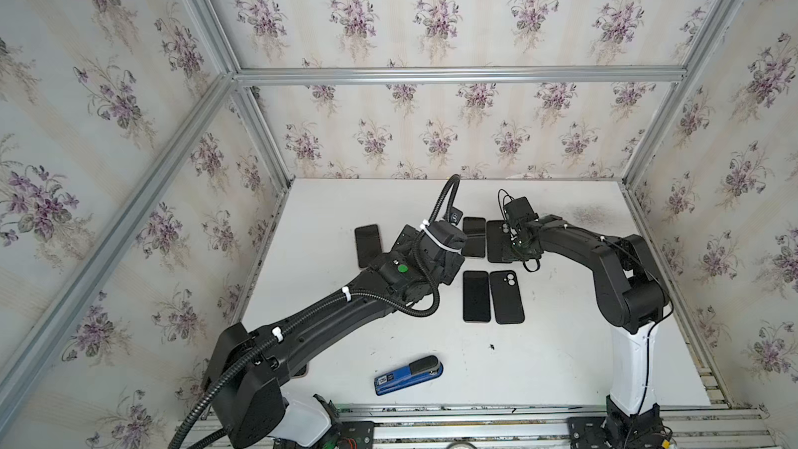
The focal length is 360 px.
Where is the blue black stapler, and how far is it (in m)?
(429, 367), 0.787 m
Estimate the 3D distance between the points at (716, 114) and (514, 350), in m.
0.781
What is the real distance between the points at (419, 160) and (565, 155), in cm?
49.5
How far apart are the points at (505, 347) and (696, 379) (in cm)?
44.1
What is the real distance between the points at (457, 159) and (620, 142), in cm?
53.6
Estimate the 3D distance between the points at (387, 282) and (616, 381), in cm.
45.4
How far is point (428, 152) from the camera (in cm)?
122.1
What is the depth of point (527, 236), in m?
0.777
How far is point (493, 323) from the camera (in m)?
0.913
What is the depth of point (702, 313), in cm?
96.0
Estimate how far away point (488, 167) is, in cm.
126.0
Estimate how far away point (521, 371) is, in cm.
84.3
